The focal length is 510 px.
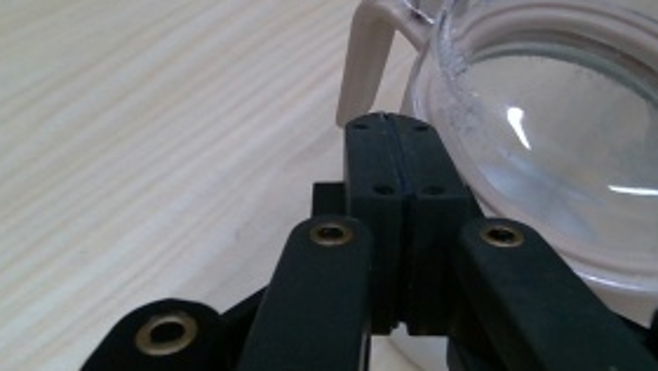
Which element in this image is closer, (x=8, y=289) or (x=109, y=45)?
(x=8, y=289)

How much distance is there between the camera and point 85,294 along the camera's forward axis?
0.578ft

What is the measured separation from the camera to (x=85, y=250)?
18.5cm

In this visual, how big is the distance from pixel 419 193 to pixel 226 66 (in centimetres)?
17.4

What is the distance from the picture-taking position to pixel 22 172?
0.657ft

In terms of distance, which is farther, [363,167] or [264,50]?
[264,50]

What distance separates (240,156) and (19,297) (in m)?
0.089

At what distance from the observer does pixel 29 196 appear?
7.68 inches

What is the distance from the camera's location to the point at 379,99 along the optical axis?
22.7 cm

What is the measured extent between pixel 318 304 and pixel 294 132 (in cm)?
15.8

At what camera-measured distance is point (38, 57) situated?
0.233m

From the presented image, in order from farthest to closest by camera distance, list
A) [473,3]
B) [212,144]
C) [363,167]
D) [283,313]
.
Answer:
[212,144], [473,3], [363,167], [283,313]

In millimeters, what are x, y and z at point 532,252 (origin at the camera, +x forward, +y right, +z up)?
(70, 28, -9)

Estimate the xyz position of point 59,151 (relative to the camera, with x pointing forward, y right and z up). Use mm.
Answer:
(206, -106, 14)

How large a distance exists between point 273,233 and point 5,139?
11.6cm

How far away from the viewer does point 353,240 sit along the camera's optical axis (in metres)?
0.075

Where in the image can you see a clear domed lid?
[616, 123]

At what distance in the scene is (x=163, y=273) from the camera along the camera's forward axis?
0.181m
